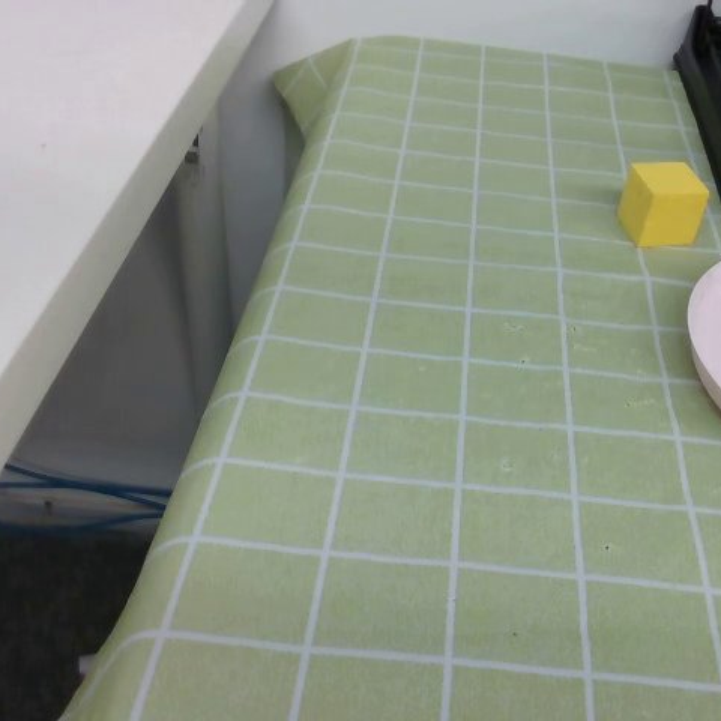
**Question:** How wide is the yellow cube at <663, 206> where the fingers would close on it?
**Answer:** It's about 52 millimetres across.

